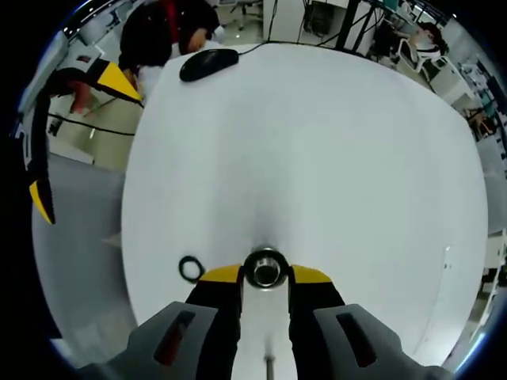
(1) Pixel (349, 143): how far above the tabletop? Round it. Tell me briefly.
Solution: It's 0 centimetres up.
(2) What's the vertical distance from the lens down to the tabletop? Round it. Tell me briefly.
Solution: It's 19 centimetres up.
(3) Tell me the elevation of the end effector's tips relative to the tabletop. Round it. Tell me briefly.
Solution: The tips are 5 centimetres up.
